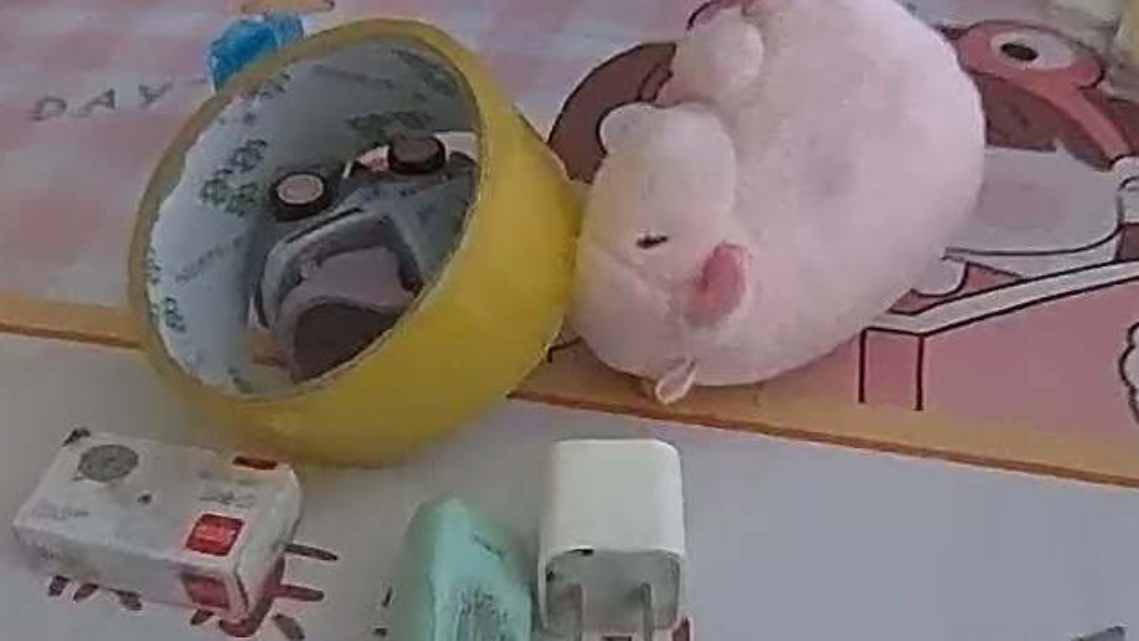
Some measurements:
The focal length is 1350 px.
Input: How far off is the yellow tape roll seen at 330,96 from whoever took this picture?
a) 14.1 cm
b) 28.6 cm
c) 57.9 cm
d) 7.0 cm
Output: b
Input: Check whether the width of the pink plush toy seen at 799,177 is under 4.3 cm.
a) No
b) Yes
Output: a
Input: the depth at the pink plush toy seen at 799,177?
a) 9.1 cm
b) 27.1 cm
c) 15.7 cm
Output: b
